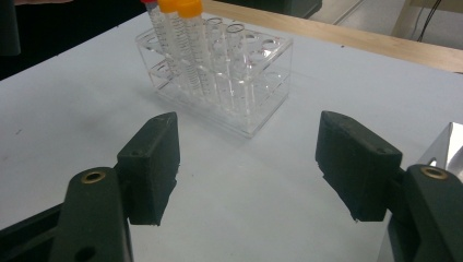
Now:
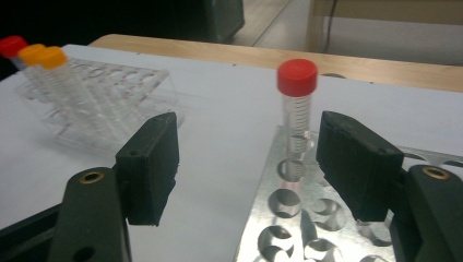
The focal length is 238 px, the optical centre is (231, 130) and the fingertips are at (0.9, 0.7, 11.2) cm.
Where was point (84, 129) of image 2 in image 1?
[188, 88]
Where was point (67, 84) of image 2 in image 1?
[194, 37]
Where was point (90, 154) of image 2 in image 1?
[188, 114]
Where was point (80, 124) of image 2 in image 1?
[186, 83]
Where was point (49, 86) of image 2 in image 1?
[171, 38]
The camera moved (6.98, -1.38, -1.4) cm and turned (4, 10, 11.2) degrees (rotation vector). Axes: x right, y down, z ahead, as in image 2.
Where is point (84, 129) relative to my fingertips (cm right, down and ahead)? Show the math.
In image 1: (188, 88)
Lens distortion: small
Corrected for the turn = (188, 88) rotated by (-4, -10, -11.2) degrees = (138, 117)
Disparity in x = 138 - 84 = 54 px
Pixels from centre = 138 - 231 = -93 px
Depth = (focal length × move right - pixels from centre × move ahead) / disparity = (238 × 6.98 - (-93) × (-1.4)) / 54 = (1661.24 - 130.2) / 54 = 1531.04 / 54 = 28.4 cm
Right of the camera = (x - centre x) × depth / focal length = (84 - 231) × 28.4 / 238 = -17.5 cm
Down from the camera = (y - centre y) × depth / focal length = (129 - 130) × 28.4 / 238 = -0.1 cm
From the fingertips = (right, down, depth) - fingertips = (-17.5, -0.1, 28.4) - (0.9, 0.7, 11.2) = (-18.4, -0.8, 17.2) cm
Would closing now pinch that exact spot? no
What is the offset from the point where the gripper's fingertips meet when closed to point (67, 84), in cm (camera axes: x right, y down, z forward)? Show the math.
In image 1: (194, 37)
Lens distortion: small
Corrected for the turn = (194, 37) rotated by (-4, -10, -11.2) degrees = (135, 65)
Disparity in x = 135 - 67 = 68 px
Pixels from centre = 135 - 231 = -96 px
Depth = (focal length × move right - pixels from centre × move ahead) / disparity = (238 × 6.98 - (-96) × (-1.4)) / 68 = (1661.24 - 134.4) / 68 = 1526.84 / 68 = 22.5 cm
Right of the camera ≈ -15.7 cm
Down from the camera ≈ -4.4 cm
From the fingertips = (right, down, depth) - fingertips = (-15.7, -4.4, 22.5) - (0.9, 0.7, 11.2) = (-16.6, -5.1, 11.3) cm
Would closing now pinch that exact spot? no
